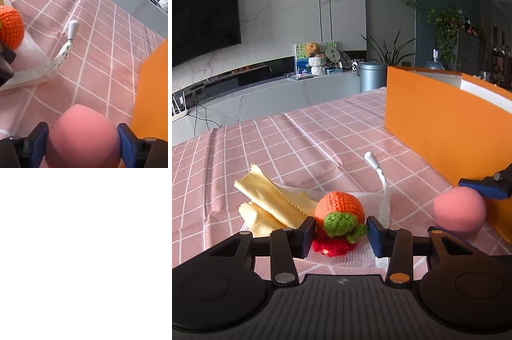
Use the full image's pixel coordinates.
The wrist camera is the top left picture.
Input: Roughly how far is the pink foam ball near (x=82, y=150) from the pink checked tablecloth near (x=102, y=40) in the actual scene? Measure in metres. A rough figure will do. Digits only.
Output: 0.24
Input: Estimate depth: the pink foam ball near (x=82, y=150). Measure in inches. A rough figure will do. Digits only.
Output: 4
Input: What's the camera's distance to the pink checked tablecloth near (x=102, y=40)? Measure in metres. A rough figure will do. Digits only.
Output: 0.33
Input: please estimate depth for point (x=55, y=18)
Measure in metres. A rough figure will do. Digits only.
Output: 0.29
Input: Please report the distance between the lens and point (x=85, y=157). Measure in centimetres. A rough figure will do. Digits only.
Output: 11
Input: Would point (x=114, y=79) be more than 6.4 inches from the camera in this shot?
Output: Yes
